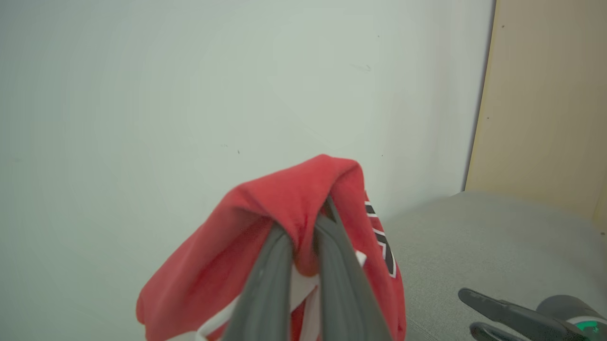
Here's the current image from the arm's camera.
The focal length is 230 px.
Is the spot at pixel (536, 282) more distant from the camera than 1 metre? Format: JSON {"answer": false}
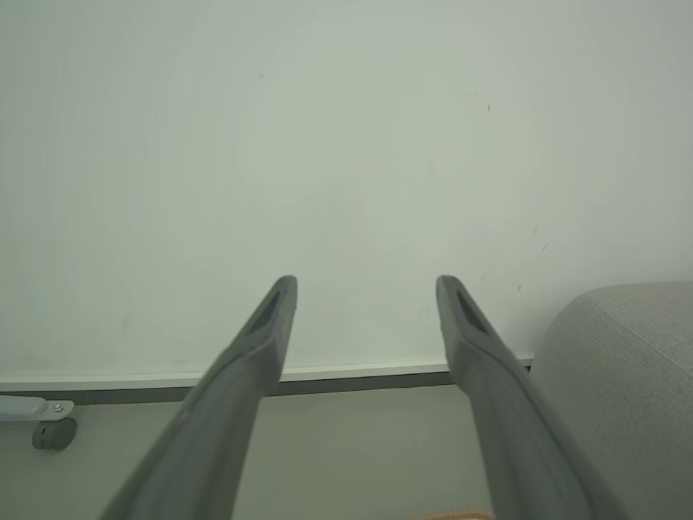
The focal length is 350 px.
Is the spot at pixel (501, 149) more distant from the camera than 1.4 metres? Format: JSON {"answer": false}
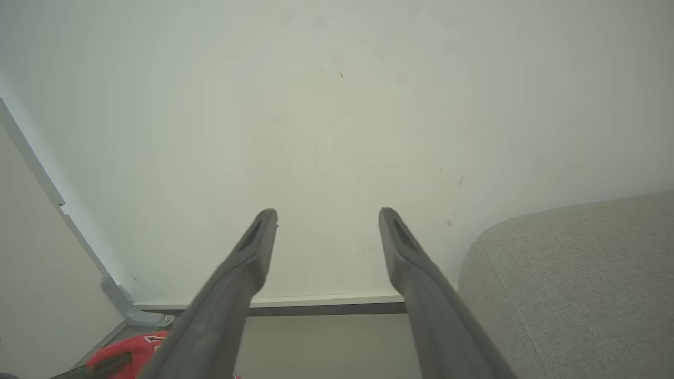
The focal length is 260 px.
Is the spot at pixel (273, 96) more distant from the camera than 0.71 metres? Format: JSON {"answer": false}
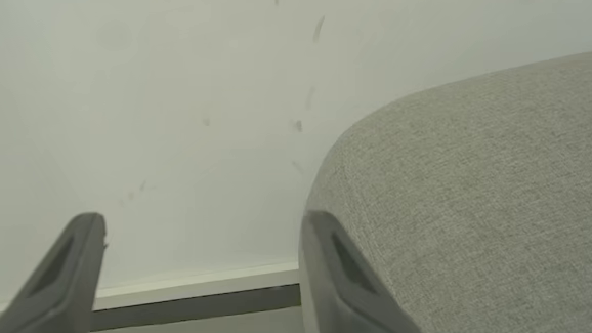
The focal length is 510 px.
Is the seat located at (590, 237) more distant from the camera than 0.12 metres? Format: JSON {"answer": true}
